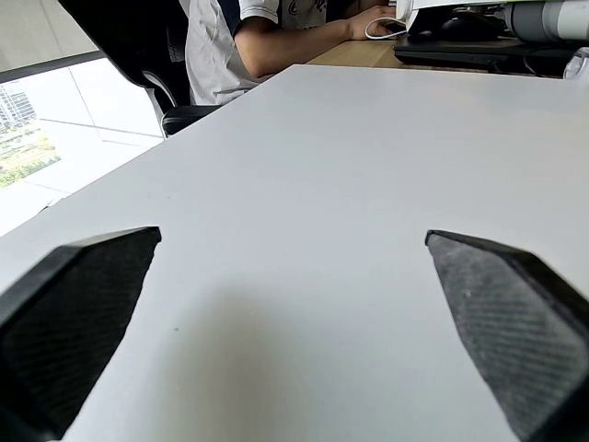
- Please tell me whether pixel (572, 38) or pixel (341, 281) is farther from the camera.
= pixel (572, 38)
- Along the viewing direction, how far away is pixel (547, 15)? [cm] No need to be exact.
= 35
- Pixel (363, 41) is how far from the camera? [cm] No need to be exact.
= 64
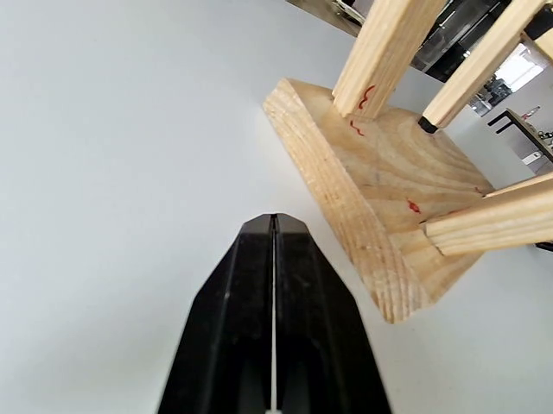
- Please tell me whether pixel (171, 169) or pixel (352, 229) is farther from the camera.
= pixel (352, 229)
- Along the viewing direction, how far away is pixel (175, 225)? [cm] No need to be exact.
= 11
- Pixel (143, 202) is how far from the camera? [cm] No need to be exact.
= 11
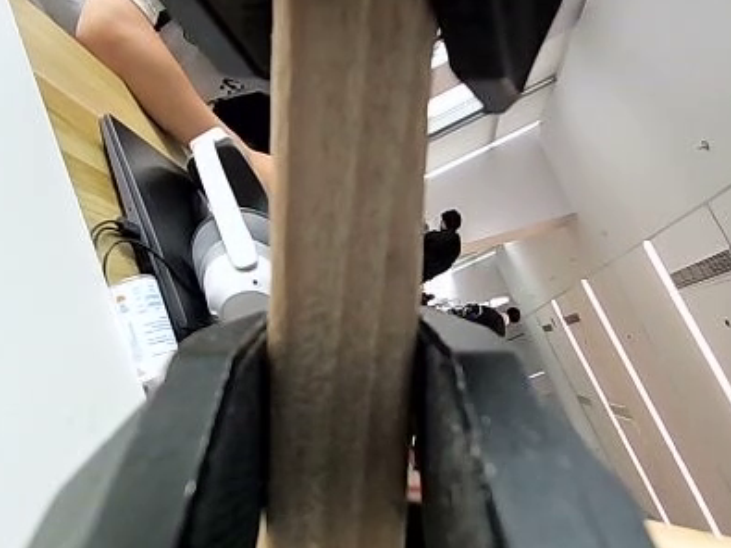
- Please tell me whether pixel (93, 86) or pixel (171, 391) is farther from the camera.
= pixel (93, 86)
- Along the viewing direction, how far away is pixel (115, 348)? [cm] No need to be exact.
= 42
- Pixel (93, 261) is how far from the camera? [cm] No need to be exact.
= 44
